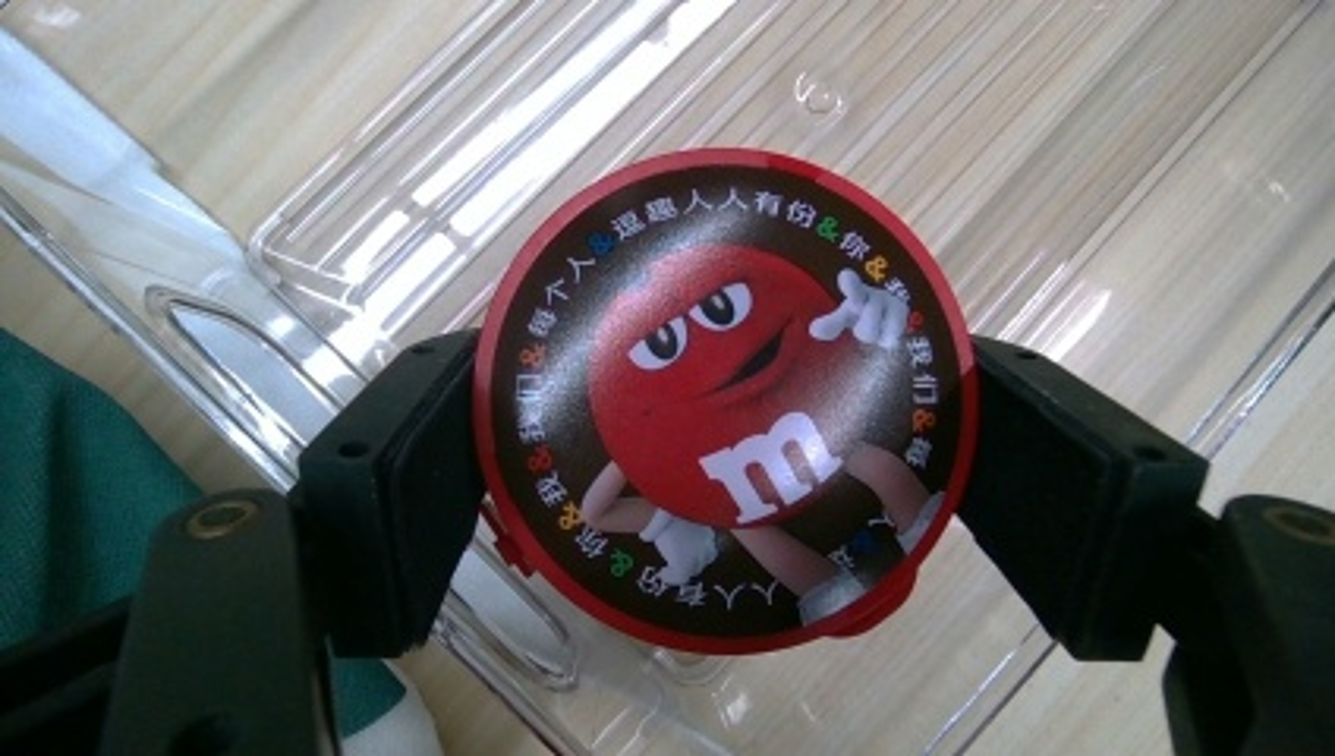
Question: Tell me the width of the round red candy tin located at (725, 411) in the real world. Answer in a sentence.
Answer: The span of the round red candy tin located at (725, 411) from edge to edge is 5.6 cm.

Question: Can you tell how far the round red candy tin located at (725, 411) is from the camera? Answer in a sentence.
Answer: Relative to the camera, the round red candy tin located at (725, 411) sits at a depth of 7.4 cm.

